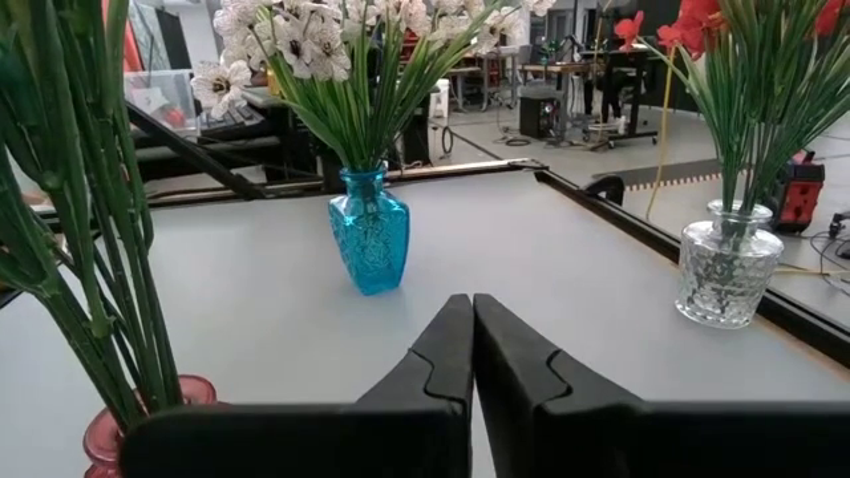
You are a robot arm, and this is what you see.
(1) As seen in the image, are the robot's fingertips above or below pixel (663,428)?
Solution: above
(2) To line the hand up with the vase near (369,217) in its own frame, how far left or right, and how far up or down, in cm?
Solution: left by 7.1 and down by 6.9
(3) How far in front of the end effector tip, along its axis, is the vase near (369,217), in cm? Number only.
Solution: 30.8
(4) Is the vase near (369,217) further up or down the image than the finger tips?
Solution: up
